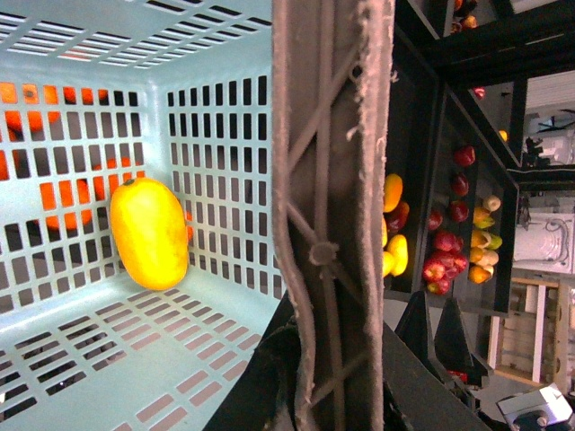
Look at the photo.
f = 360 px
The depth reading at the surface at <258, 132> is 27.9 cm.
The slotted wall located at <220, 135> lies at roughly 30.5 cm from the camera.
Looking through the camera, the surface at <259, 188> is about 29.2 cm away.
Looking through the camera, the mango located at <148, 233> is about 29.9 cm away.
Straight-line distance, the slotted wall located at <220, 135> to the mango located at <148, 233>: 10.3 cm.
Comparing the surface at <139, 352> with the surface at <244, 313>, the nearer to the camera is the surface at <139, 352>.
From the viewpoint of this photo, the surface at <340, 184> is 7.1 cm away.
